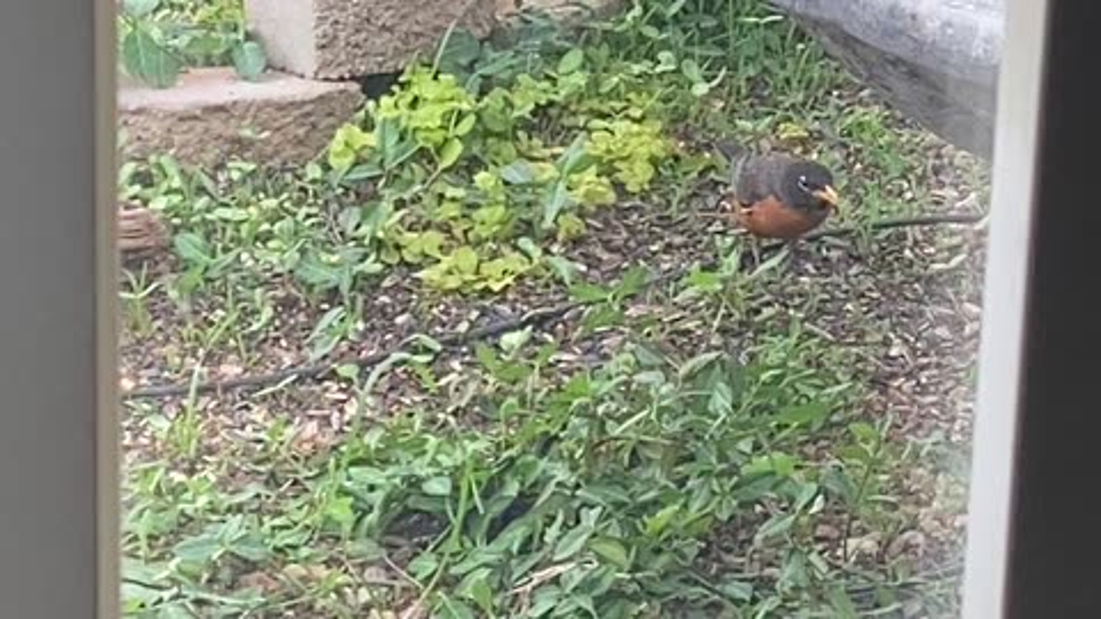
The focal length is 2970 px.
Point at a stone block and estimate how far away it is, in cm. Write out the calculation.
Position in the image: (235, 118)
Endpoints: (118, 120), (354, 113)
Size in pixels = √((354 - 118)² + (120 - 113)²) = 236 px
True size ≈ 33.1 cm
Depth = focal length · true size / size in pixels = 2970 · 33.1 / 236 = 416.6 cm
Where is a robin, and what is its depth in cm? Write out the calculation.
Position in the image: (778, 193)
Endpoints: (716, 145), (829, 214)
Size in pixels = √((829 - 716)² + (214 - 145)²) = 132 px
True size ≈ 19.8 cm
Depth = focal length · true size / size in pixels = 2970 · 19.8 / 132 = 445.5 cm
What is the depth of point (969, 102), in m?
4.51
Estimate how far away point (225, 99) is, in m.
4.14
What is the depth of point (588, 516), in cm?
444.3
